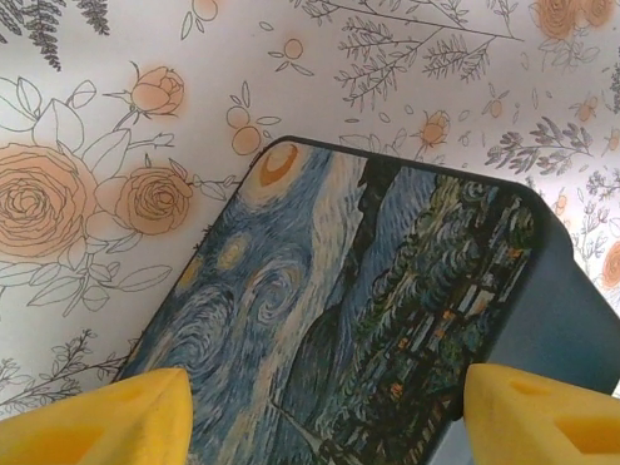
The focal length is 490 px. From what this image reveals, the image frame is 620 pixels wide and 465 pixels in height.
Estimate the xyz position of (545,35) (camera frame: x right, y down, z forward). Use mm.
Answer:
(137, -115, 275)

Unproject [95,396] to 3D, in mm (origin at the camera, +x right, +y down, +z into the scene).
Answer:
(-34, 26, 79)

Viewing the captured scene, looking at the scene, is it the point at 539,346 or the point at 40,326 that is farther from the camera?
the point at 40,326

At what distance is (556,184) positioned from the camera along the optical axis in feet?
1.038

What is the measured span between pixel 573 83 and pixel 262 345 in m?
0.271

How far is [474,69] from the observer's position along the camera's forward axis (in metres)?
0.252

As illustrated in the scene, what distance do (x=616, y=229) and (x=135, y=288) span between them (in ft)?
1.172

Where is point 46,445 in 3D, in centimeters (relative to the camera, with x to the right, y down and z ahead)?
(-3.7, 3.0, 7.1)

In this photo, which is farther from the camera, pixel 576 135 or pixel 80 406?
pixel 576 135

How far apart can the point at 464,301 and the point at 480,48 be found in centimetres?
19.5

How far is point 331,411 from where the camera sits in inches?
4.50

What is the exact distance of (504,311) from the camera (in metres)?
0.096

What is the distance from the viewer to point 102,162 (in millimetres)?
171

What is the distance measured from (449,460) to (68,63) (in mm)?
159

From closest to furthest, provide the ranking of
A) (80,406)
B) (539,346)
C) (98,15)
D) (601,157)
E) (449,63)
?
(80,406) → (539,346) → (98,15) → (449,63) → (601,157)

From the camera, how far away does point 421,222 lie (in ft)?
0.387

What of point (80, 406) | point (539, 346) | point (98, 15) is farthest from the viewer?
point (98, 15)

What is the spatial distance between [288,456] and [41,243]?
112 millimetres

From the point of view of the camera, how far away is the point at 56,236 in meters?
0.170

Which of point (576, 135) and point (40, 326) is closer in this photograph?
point (40, 326)

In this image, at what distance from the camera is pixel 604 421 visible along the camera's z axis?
2.75 inches

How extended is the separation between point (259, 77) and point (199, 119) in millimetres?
30

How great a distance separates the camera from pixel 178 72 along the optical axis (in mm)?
176
